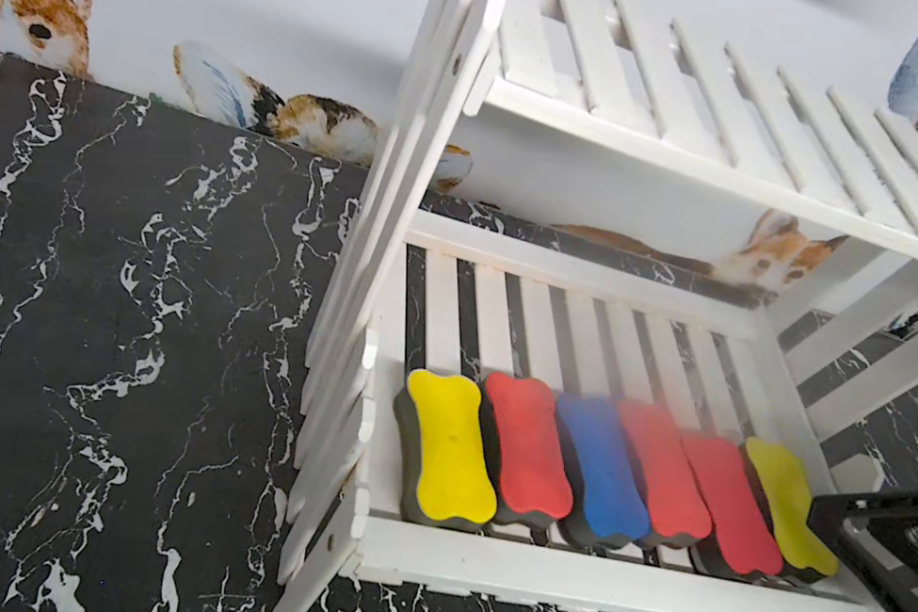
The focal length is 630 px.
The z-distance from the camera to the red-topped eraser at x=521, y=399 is 31.1 cm.
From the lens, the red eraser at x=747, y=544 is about 30.8 cm away.
